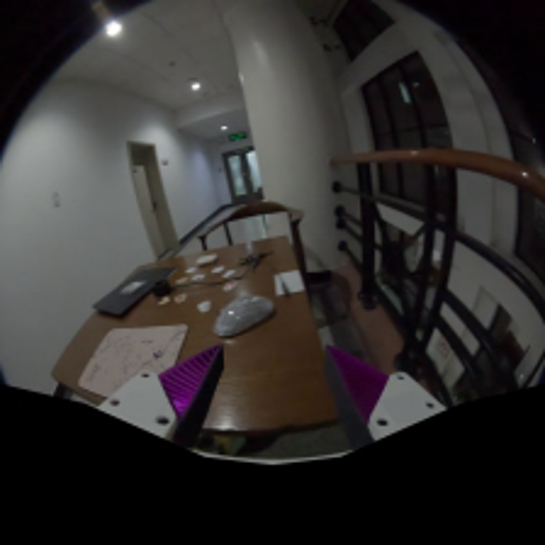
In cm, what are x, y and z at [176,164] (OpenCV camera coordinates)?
(-210.0, -234.1, 386.1)

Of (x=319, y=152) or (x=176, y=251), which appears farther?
(x=176, y=251)

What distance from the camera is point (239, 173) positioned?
657.1 centimetres

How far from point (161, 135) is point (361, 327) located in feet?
14.639

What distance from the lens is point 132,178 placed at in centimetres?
240.2

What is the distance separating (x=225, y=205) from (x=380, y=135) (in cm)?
552.2

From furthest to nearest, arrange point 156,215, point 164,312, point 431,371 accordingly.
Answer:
point 156,215 → point 431,371 → point 164,312

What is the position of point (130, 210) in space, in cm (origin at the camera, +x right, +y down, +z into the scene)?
(-200.6, -86.2, 240.4)

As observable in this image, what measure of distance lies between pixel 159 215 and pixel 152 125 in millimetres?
1819

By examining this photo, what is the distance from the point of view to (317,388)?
0.251m

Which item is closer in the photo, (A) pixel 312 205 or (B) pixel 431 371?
(B) pixel 431 371

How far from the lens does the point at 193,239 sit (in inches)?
174.25

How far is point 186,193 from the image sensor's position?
4.406 metres

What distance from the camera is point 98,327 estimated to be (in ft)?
1.504

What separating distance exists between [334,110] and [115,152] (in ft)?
8.850

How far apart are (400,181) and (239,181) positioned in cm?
501.0

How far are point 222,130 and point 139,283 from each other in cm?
615.5

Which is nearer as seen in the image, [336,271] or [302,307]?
[302,307]

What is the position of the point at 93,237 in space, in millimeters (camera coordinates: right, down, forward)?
(-1989, -383, 1687)

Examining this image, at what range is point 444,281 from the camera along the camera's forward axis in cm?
48.7

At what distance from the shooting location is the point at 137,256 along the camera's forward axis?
8.465ft

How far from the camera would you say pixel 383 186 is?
4989 millimetres

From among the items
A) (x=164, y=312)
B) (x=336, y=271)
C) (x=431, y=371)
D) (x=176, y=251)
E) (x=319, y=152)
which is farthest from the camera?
(x=176, y=251)
